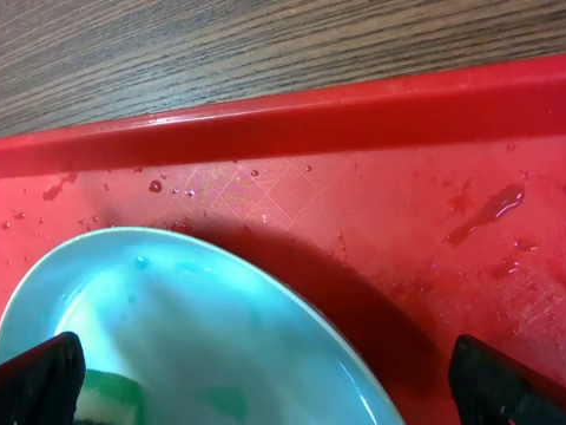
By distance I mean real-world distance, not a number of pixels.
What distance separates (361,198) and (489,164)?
0.110ft

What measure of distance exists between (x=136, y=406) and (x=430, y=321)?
108 millimetres

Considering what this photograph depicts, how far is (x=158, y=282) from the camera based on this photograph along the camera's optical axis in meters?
0.13

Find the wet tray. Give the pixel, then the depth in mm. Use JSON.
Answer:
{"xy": [459, 154], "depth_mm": 102}

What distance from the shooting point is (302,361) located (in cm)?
11.6

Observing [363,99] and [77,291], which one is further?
[77,291]

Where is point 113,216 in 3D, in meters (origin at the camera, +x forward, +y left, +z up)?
(0.148, 0.067, -0.002)

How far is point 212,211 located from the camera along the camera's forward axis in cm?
13.1

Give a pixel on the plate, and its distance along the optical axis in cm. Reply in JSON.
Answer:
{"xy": [198, 319], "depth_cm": 12.8}

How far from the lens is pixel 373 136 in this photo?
10.6 cm

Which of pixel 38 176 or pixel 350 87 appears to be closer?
pixel 350 87

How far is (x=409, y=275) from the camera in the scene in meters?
0.11

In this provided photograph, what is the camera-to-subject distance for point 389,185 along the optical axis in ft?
0.36

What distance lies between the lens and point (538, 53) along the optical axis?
0.10 meters

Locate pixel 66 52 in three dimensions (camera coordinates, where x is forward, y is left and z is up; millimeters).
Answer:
(152, 89, 66)

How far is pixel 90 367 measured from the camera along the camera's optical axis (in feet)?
0.49

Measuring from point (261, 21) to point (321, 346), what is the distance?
10.2cm

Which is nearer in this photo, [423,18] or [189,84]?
[423,18]

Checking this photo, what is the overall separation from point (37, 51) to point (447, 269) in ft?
0.59
